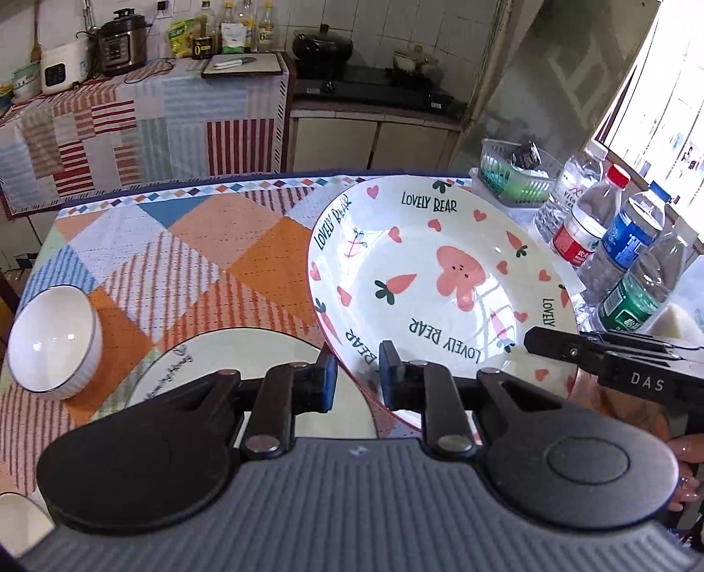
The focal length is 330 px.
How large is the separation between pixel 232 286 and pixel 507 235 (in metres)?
0.280

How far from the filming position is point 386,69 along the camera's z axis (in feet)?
4.348

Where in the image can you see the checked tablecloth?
(176,247)

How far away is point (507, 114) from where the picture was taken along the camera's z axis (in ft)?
3.519

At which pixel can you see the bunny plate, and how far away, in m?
(440, 281), 0.204 m

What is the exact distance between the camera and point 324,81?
3.585 feet

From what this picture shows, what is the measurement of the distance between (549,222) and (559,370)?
321 mm

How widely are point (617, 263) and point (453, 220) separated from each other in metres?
0.258

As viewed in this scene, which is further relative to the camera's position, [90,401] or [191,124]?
[191,124]

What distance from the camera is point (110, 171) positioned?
96.1 centimetres

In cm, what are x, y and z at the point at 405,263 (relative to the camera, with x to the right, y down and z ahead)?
(3.1, -0.5, 20.3)

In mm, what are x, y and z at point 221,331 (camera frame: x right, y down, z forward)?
(-112, 51, 256)

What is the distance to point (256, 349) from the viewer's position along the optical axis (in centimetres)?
26.2

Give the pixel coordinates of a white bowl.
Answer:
(52, 343)

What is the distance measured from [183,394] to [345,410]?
0.183 meters

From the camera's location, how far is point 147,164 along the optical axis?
3.315 feet

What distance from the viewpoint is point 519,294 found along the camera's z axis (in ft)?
0.677

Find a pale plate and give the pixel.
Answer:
(229,365)

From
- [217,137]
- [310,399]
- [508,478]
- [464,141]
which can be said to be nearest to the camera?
[508,478]

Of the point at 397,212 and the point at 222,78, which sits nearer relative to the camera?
the point at 397,212

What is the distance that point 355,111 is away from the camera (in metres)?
1.146
